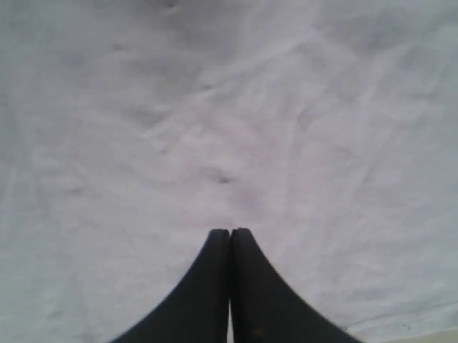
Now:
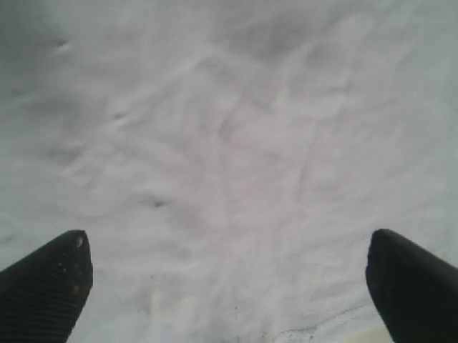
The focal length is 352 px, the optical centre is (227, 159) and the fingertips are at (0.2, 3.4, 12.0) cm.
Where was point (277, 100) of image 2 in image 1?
[361, 96]
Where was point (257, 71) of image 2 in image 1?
[350, 65]
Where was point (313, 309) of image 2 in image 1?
[349, 309]
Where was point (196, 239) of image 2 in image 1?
[251, 221]
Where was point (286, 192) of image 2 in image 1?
[348, 190]
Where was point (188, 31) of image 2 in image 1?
[294, 13]
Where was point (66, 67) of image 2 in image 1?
[171, 29]
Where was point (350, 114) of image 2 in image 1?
[428, 122]
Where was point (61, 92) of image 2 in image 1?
[159, 54]
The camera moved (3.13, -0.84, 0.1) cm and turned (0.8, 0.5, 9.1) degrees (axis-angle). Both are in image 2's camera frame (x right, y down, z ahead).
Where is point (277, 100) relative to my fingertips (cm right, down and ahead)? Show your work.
Same point in image 1: (361, 96)
Lens distortion: small
With the camera's turn undone = (361, 96) rotated by (-0.8, -0.5, -9.1) degrees = (346, 81)
Shift in x = 346 − 277 = 69 px
Pixels from centre = 346 − 227 = 119 px
Depth = (focal length × move right − pixels from centre × move ahead) / shift = (352 × 3.13 − 119 × 0.1) / 69 = (1101.76 − 11.9) / 69 = 1089.86 / 69 = 15.8 cm
Right of the camera = (x − centre x) × depth / focal length = (277 − 227) × 15.8 / 352 = 2.2 cm
Down from the camera = (y − centre y) × depth / focal length = (100 − 159) × 15.8 / 352 = -2.6 cm
Offset = (right, down, depth) − fingertips = (2.2, -2.6, 15.8) − (0.2, 3.4, 12.0) = (2.0, -6.0, 3.8) cm
Between the fingers? no
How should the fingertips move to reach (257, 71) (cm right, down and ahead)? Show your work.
Same point in image 1: (350, 65)
Lens distortion: small
With the camera's turn undone = (350, 65) rotated by (-0.8, -0.5, -9.1) degrees = (330, 53)
Shift in x = 330 − 257 = 73 px
Pixels from centre = 330 − 227 = 103 px
Depth = (focal length × move right − pixels from centre × move ahead) / shift = (352 × 3.13 − 103 × 0.1) / 73 = (1101.76 − 10.3) / 73 = 1091.46 / 73 = 15.0 cm
Right of the camera = (x − centre x) × depth / focal length = (257 − 227) × 15.0 / 352 = 1.3 cm
Down from the camera = (y − centre y) × depth / focal length = (71 − 159) × 15.0 / 352 = -3.8 cm
Offset = (right, down, depth) − fingertips = (1.3, -3.8, 15.0) − (0.2, 3.4, 12.0) = (1.1, -7.2, 3.0) cm
Between the fingers? no
